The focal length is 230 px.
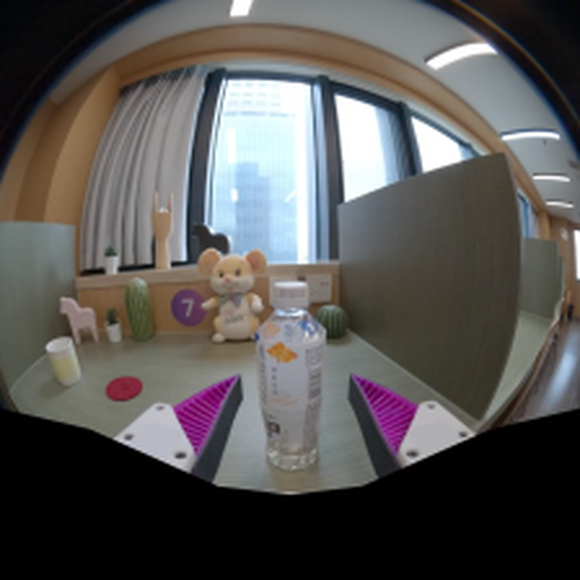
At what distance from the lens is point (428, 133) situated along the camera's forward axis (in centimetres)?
143.9

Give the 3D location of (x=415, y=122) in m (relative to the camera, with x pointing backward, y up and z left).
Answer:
(-1.378, 1.522, -1.144)

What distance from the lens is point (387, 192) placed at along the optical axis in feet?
1.431

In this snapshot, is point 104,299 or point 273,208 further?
point 273,208

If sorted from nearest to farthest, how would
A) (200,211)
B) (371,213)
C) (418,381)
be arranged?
(418,381) → (371,213) → (200,211)

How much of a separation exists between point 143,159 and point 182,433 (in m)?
1.202

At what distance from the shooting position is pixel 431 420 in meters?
0.075

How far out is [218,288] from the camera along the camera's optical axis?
596 millimetres

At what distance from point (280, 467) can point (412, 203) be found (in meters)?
0.472

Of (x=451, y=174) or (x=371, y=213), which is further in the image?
(x=371, y=213)

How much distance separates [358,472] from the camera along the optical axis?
0.189 m

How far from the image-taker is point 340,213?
0.698 metres

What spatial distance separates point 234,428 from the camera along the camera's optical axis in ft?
0.911

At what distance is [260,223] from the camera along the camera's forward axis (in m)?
1.310

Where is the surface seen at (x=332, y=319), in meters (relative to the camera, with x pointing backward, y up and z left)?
(-0.622, -0.085, -0.117)

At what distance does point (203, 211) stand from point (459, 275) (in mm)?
1147

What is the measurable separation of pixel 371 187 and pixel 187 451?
165.4 cm

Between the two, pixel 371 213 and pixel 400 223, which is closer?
pixel 400 223

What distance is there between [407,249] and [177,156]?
3.585ft

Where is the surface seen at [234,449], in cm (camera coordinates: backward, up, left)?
(-23.4, -21.0, 7.4)

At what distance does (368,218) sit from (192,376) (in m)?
0.553

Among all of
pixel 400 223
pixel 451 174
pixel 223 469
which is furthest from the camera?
pixel 400 223

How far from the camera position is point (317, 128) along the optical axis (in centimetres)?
125.6
